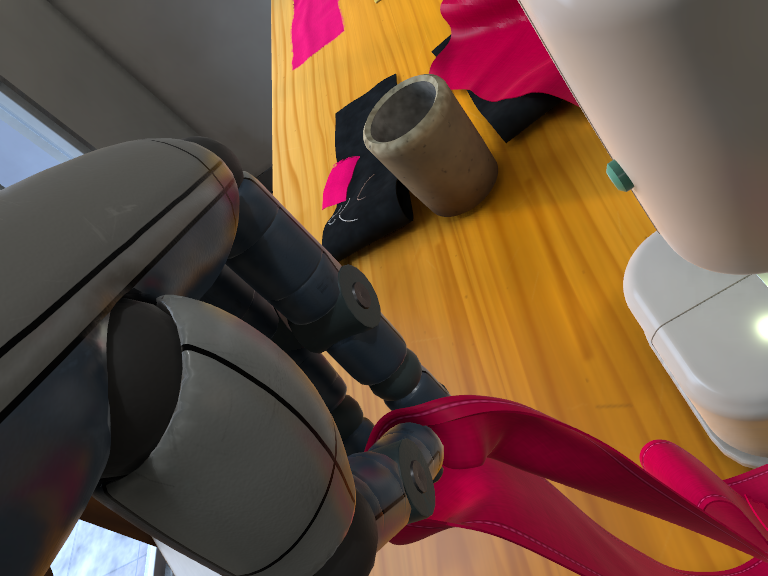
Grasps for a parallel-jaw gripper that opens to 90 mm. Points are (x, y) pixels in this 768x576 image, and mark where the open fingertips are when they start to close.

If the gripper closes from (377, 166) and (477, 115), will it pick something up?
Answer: Yes

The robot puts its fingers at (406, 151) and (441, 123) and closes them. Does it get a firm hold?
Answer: No

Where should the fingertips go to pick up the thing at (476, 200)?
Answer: [[378, 176], [470, 97]]

